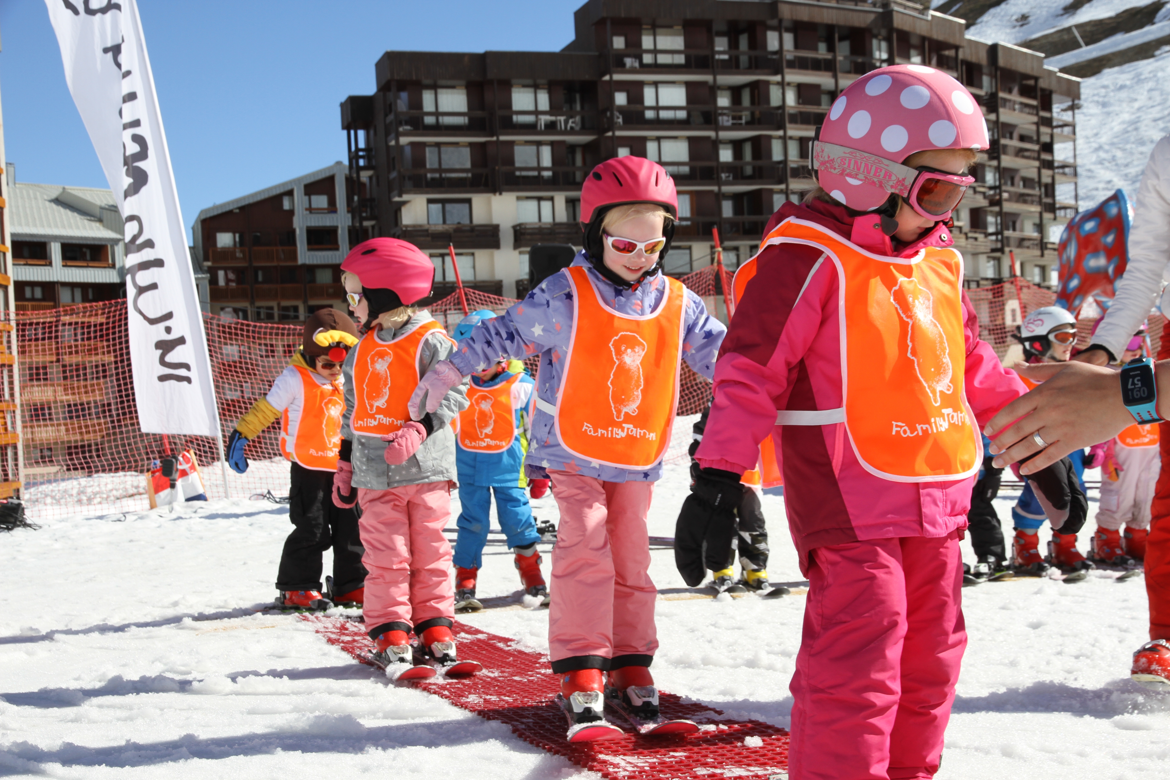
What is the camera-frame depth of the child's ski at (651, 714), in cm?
292.2
